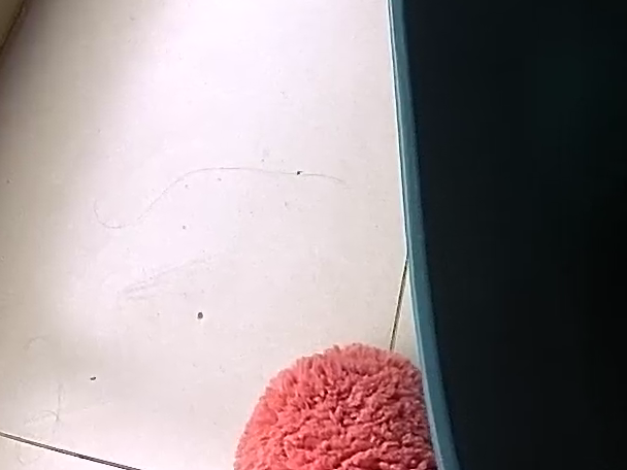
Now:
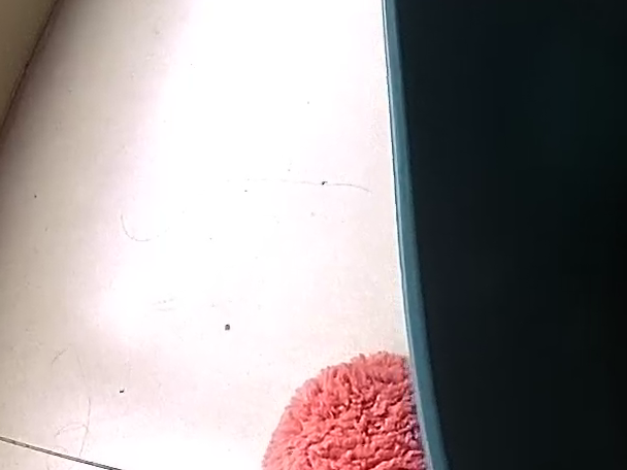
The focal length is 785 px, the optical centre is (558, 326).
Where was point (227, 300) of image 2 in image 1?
[200, 289]
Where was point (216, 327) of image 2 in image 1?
[188, 315]
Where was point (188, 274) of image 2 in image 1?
[161, 263]
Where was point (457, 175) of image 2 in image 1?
[460, 173]
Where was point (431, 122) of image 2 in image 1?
[438, 120]
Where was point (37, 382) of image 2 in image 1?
[8, 370]
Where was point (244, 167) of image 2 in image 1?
[219, 156]
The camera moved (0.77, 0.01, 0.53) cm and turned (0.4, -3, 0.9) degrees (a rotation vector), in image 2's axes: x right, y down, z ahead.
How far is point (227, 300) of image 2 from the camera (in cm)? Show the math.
In image 1: (200, 289)
Lens distortion: too large to triangulate
Depth ≈ 46.8 cm
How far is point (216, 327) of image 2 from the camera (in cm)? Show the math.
In image 1: (188, 315)
Lens distortion: too large to triangulate
Depth ≈ 46.5 cm
